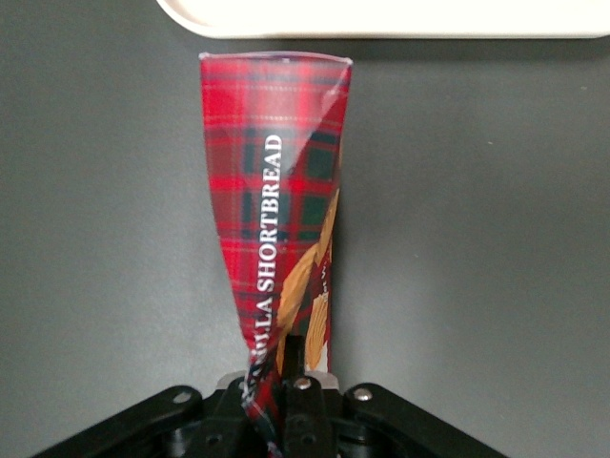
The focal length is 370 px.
**Question:** Relative to the camera, is pixel (400,371) nearer than pixel (272,274)?
**Answer:** no

**Question:** Please give distance of pixel (163,44) from pixel (518,30).
**Answer:** 19.0 centimetres

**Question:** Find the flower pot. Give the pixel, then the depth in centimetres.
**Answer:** I can't answer that: there isn't a flower pot in the photo.

**Question:** Can you see the red cookie box?
**Answer:** yes

